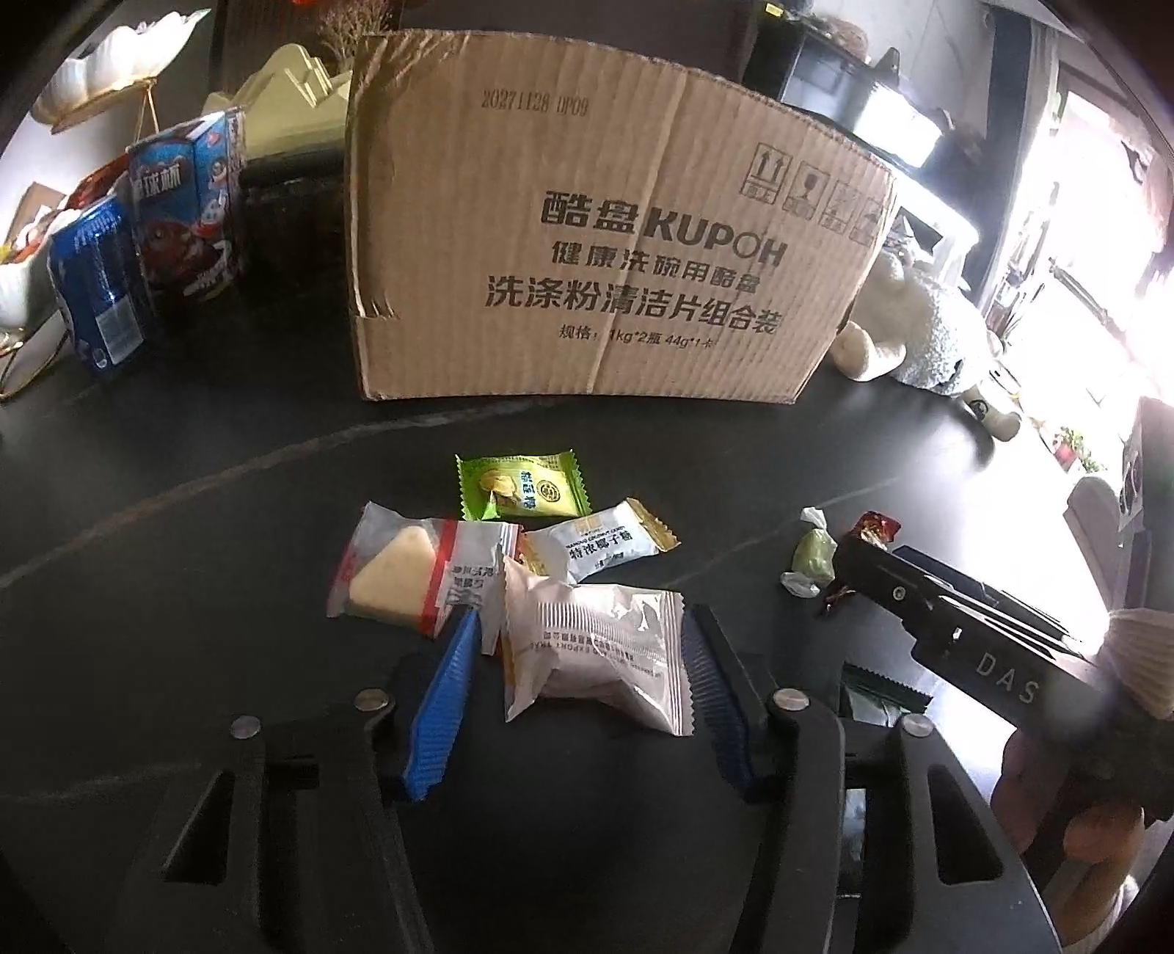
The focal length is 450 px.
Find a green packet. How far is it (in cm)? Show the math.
Location: (544, 485)
Opposite edges: (460, 490), (582, 483)
Span in pixels = sqrt((582 - 460)^2 + (490 - 483)^2) = 122 px
Real span ≈ 4.6 cm
Distance = focal length * real span / span in pixels = 450 * 4.6 / 122 = 17.0 cm
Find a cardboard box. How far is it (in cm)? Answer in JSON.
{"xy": [569, 216], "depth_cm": 13.1}
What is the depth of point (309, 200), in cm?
20.7
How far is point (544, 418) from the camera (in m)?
0.197
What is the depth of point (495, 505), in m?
0.154
